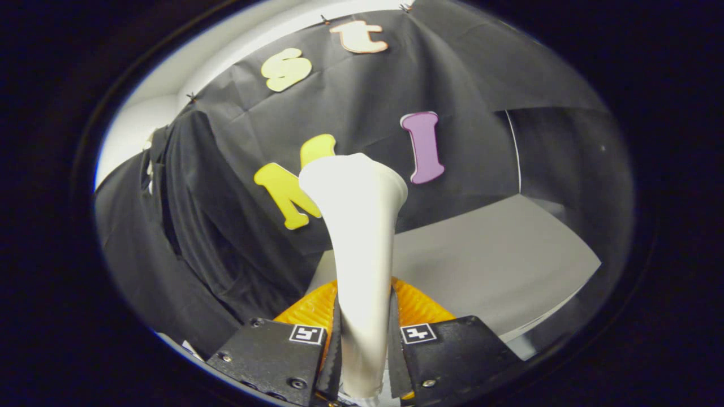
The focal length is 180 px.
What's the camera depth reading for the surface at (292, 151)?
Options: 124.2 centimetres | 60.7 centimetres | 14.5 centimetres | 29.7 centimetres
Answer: 60.7 centimetres
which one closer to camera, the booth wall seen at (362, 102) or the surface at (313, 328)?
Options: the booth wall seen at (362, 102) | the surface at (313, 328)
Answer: the surface at (313, 328)
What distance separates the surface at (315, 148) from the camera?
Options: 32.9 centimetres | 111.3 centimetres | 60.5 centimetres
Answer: 60.5 centimetres
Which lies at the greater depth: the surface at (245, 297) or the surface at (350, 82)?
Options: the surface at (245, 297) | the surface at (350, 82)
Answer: the surface at (350, 82)
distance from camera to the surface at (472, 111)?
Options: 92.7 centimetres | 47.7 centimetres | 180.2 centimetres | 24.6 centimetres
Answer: 47.7 centimetres
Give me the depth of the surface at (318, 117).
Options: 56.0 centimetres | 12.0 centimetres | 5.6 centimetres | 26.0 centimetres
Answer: 56.0 centimetres
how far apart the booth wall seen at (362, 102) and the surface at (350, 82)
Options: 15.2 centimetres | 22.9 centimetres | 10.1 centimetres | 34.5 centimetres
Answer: 10.1 centimetres
